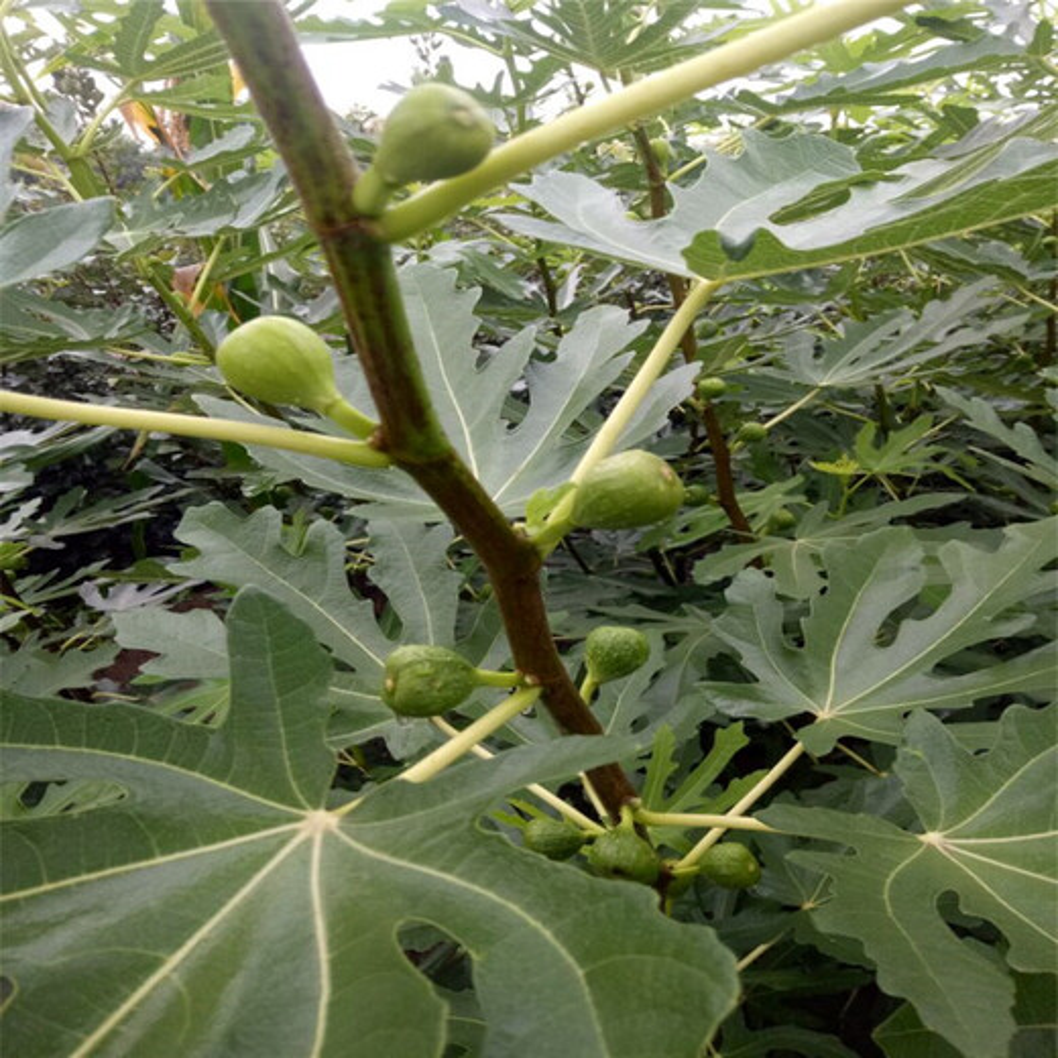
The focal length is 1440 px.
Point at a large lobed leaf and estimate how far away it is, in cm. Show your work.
Pixel: (489, 403)
Edge pixels: (253, 452), (696, 367)
Apparent span = √((696 - 253)² + (452 - 367)²) = 451 px
Real span ≈ 18.2 cm
Depth = focal length · real span / apparent span = 1440 · 18.2 / 451 = 58.1 cm
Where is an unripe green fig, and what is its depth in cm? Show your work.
Pixel: (279, 363)
Edge pixels: (222, 342), (336, 387)
Apparent span = √((336 - 222)² + (387 - 342)²) = 123 px
Real span ≈ 3.5 cm
Depth = focal length · real span / apparent span = 1440 · 3.5 / 123 = 41.0 cm
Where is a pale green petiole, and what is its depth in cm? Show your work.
Pixel: (625, 409)
Edge pixels: (540, 550), (707, 281)
Apparent span = √((707 - 540)² + (550 - 281)²) = 317 px
Real span ≈ 10.5 cm
Depth = focal length · real span / apparent span = 1440 · 10.5 / 317 = 47.7 cm
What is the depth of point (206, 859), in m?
0.423
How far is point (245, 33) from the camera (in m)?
0.345
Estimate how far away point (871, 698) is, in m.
0.567
